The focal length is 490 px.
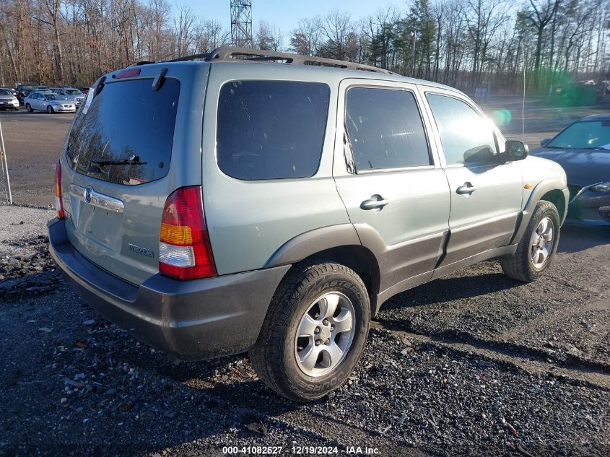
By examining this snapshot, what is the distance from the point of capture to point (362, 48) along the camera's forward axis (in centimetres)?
5738

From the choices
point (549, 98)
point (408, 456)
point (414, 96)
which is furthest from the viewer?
point (549, 98)

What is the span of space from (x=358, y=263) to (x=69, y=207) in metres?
2.00

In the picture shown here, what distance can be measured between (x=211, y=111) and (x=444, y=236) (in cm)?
210

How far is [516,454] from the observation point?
2.52 meters

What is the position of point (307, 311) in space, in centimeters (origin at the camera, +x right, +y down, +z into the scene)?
(2, 49, 288)

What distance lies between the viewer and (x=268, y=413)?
9.35 feet

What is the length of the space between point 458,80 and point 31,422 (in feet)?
244

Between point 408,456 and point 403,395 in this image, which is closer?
point 408,456

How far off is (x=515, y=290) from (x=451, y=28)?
73.8m

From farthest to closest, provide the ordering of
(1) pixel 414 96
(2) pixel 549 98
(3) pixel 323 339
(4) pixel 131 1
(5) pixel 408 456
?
(4) pixel 131 1, (2) pixel 549 98, (1) pixel 414 96, (3) pixel 323 339, (5) pixel 408 456

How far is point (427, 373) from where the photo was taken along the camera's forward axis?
3271mm

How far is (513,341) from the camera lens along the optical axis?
12.1ft

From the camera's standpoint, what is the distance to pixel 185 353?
8.09 feet

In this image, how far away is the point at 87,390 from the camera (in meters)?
3.01

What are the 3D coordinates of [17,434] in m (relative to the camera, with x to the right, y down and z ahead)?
(-1.54, 1.11, 2.61)

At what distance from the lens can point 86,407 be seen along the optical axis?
2.86 m

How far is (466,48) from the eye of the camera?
69.8 meters

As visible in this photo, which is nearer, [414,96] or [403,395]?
[403,395]

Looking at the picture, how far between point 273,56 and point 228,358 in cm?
210

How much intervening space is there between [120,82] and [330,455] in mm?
2493

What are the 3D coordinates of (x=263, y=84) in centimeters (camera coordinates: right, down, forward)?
(-23, -81, 274)
